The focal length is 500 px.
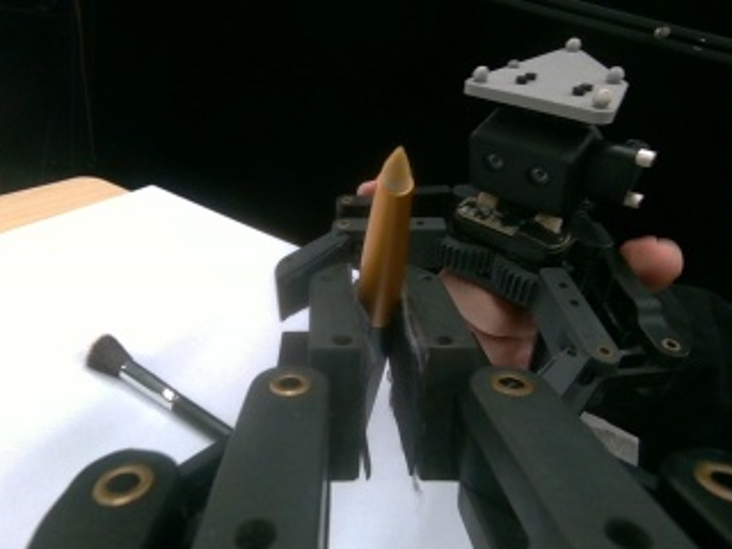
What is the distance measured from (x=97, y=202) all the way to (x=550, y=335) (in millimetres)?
555

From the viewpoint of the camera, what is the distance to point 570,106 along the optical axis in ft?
0.57

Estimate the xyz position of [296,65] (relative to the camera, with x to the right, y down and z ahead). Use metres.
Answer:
(-0.158, -0.471, 1.099)

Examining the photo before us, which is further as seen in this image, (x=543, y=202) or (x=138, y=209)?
(x=138, y=209)

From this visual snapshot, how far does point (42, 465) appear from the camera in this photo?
24.9 cm

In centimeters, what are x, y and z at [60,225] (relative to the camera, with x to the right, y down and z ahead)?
(-29.9, -4.8, 45.8)

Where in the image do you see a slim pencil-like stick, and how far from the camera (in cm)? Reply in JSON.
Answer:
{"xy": [385, 241], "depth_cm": 8.8}

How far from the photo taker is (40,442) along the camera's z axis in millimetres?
259

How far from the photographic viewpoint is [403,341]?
8.7cm

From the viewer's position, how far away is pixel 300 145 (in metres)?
1.16

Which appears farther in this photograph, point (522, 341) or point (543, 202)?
point (522, 341)

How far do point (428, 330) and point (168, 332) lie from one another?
1.104 feet

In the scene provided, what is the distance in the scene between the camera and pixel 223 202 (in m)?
1.30

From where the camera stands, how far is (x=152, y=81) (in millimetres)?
1249

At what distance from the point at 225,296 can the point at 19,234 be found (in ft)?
0.65

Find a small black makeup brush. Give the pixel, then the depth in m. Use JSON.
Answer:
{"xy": [142, 380], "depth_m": 0.310}

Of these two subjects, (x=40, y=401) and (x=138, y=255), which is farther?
(x=138, y=255)

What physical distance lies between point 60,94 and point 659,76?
1.36 m

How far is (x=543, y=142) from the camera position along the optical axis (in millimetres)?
189
